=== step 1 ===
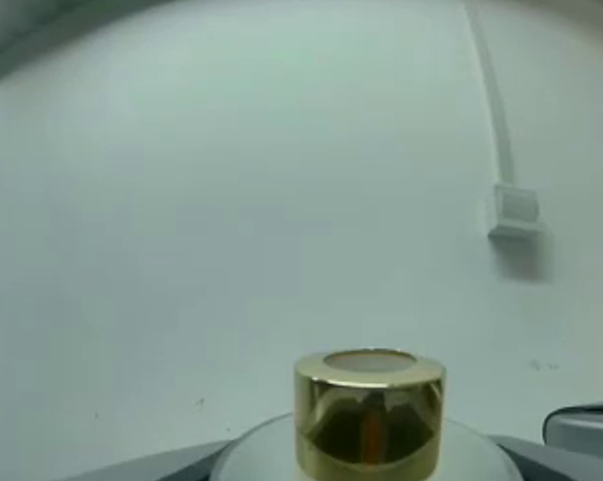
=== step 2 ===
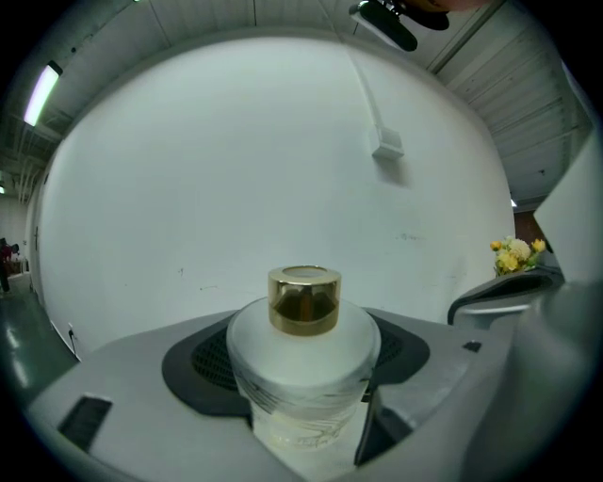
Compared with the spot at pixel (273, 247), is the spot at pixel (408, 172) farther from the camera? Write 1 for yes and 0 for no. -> 1
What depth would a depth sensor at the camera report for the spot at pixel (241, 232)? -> 29.6cm
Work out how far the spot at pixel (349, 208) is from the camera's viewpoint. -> 32.4cm
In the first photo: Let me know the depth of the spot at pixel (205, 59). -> 76.4cm
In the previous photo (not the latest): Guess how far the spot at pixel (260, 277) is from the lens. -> 50.4cm
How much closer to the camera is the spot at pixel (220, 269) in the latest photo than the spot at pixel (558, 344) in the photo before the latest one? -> 7.2cm
